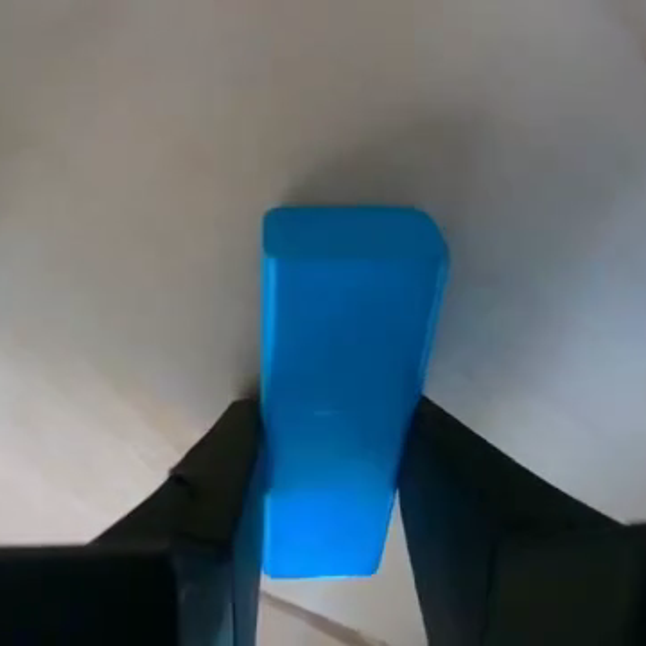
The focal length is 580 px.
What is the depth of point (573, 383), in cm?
10.7
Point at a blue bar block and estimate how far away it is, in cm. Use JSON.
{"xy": [352, 257], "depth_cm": 7.7}
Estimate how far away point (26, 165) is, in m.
0.085
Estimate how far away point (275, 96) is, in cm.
7.9
